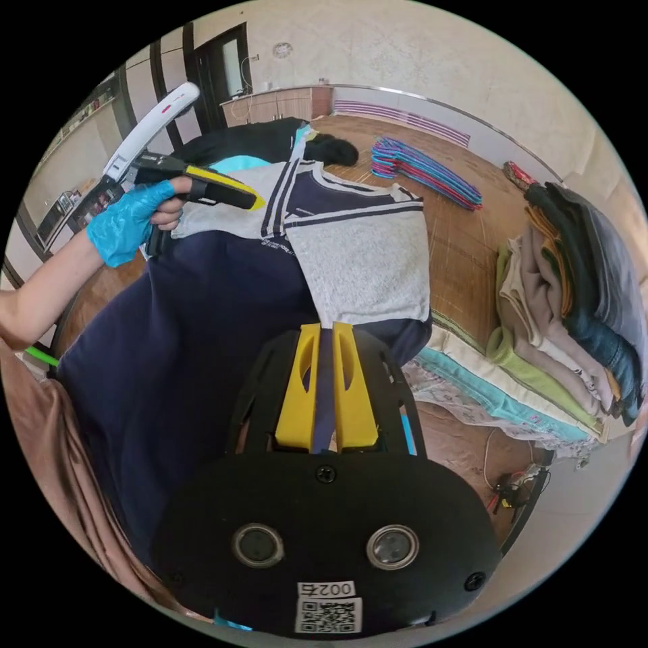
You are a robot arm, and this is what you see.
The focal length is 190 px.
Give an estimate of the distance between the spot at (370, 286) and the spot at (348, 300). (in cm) Around 6 cm.
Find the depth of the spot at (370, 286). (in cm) Around 37 cm.
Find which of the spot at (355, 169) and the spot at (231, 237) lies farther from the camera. The spot at (355, 169).
